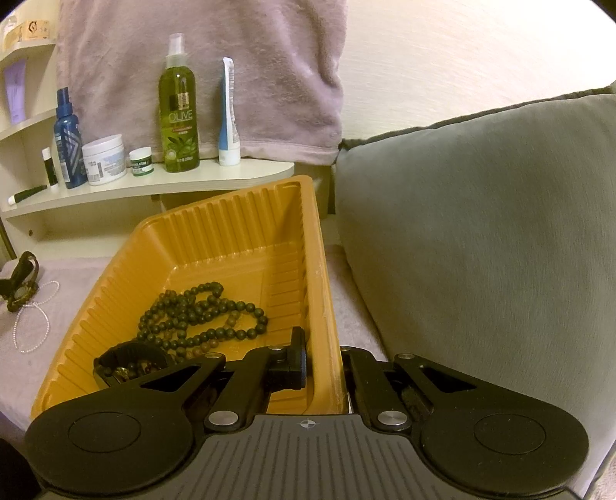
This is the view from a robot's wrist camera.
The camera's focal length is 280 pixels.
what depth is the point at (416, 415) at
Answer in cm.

6.3

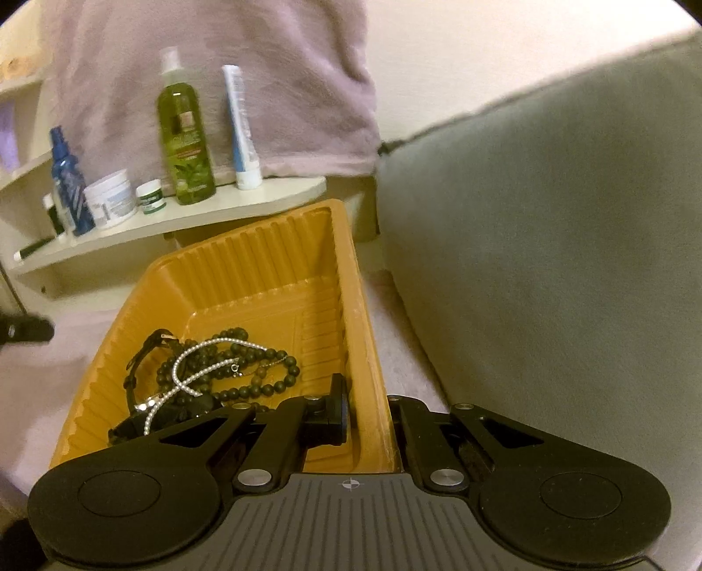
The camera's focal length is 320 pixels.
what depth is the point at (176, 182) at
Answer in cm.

29.5

